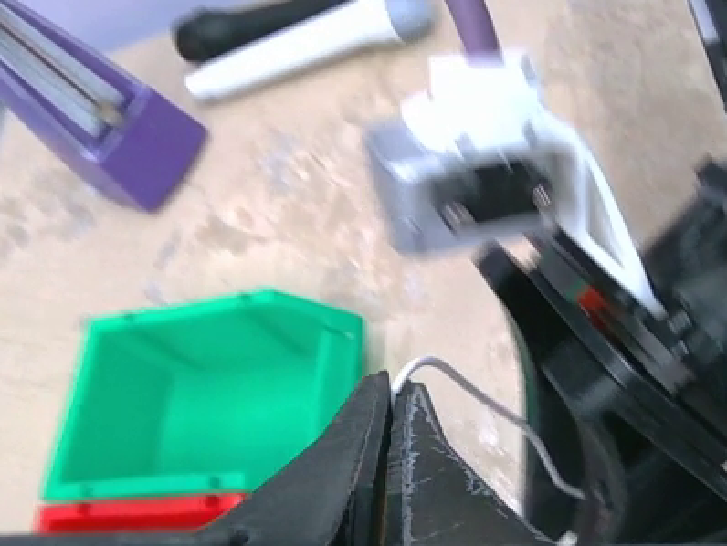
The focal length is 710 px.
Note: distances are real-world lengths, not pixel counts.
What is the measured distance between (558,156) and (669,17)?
1.400ft

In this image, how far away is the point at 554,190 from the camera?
159 millimetres

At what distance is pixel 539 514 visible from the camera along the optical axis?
0.831ft

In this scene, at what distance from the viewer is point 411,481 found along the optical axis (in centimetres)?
9.2

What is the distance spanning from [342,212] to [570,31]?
0.225 meters

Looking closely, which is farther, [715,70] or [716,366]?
[715,70]

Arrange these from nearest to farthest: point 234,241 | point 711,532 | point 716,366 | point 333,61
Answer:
1. point 716,366
2. point 711,532
3. point 234,241
4. point 333,61

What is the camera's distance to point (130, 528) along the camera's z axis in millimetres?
415

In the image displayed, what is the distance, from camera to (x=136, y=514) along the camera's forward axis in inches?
15.92

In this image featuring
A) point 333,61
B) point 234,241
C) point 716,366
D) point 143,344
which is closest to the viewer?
point 716,366

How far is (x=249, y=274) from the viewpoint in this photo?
56.1 cm

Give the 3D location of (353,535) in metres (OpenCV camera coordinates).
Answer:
(-0.001, 0.028, 0.076)

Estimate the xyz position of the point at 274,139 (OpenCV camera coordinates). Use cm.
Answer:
(-7.5, -11.4, 62.1)

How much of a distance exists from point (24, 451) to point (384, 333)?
30.8 cm

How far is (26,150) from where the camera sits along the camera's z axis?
0.778 meters

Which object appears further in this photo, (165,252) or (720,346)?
(165,252)

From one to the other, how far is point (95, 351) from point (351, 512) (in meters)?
0.434

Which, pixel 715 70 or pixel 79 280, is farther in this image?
pixel 79 280

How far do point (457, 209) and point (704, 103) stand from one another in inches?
15.03

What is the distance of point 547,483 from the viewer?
0.248m

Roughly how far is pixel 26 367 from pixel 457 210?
56.1cm

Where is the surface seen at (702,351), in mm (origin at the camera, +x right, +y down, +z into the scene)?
(80, 18, 160)

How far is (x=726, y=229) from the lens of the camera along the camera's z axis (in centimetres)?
18.3
